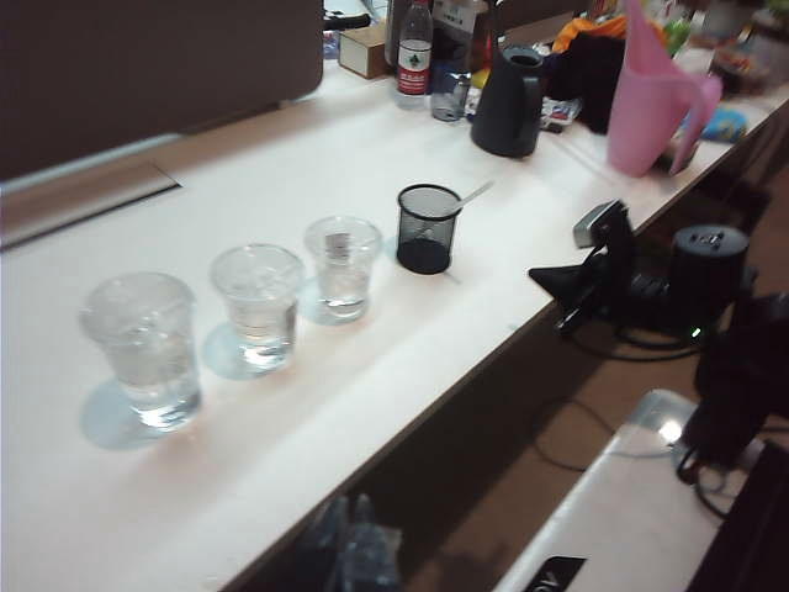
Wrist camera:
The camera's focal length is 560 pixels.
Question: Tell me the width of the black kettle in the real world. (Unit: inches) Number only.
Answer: 4.5

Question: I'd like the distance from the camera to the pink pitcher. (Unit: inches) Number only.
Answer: 38.9

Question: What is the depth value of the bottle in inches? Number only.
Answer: 44.9

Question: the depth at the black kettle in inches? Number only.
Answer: 40.4

